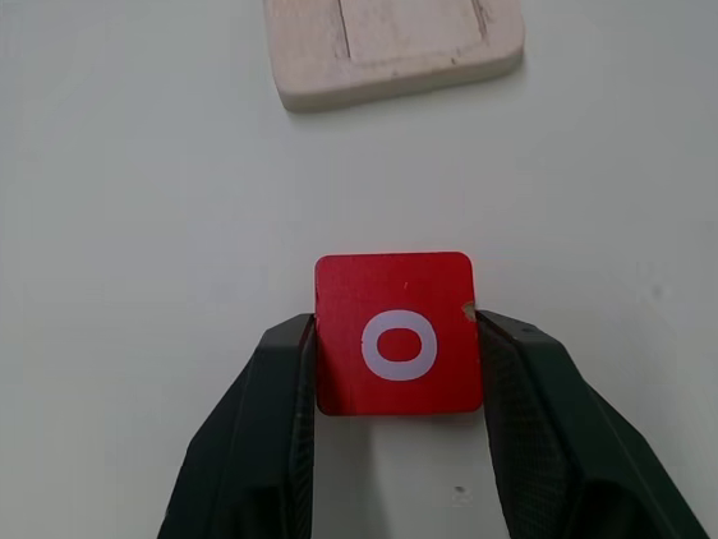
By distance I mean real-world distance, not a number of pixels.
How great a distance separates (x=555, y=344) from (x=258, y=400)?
0.046 m

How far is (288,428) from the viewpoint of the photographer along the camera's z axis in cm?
6.5

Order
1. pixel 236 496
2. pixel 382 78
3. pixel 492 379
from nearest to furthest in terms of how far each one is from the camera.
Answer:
pixel 236 496 → pixel 492 379 → pixel 382 78

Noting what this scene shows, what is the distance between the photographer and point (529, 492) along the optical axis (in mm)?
71

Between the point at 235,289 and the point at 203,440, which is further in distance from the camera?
the point at 235,289

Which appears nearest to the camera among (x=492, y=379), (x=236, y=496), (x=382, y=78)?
(x=236, y=496)

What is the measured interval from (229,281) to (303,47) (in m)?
0.060

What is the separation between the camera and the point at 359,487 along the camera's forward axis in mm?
102

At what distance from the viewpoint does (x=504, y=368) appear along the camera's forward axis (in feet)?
0.270

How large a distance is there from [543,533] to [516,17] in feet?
0.371

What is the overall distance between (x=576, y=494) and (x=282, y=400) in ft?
0.128

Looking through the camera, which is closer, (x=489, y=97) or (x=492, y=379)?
(x=492, y=379)

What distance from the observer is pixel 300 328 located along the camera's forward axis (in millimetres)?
90

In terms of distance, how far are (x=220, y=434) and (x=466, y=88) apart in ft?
0.334

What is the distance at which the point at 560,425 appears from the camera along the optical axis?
65 mm

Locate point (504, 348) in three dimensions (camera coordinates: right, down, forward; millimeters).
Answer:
(24, 13, 83)

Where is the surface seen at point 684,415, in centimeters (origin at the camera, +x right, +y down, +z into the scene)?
(7.0, 3.2, 10.8)

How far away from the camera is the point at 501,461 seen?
0.269ft

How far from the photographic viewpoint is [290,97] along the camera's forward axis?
0.401 ft

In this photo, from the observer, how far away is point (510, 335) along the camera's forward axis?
8.3 cm

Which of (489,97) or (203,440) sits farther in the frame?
(489,97)

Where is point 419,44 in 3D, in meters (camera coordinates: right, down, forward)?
(0.015, -0.054, 0.122)
